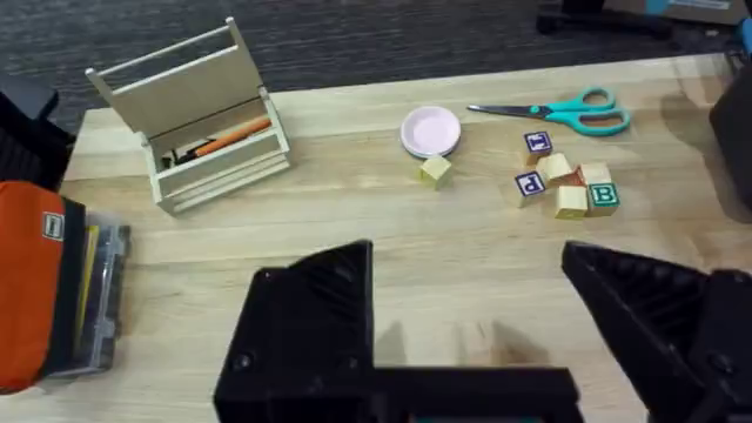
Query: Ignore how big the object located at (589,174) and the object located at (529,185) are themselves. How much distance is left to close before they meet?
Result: about 1.8 in
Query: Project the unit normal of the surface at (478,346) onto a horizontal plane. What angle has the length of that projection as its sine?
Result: about 2°
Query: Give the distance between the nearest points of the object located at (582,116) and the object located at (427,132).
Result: about 0.9 in
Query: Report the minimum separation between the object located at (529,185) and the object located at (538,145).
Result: about 1.1 in
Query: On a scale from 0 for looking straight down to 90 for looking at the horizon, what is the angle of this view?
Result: about 27°
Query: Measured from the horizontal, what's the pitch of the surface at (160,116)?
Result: about 82°
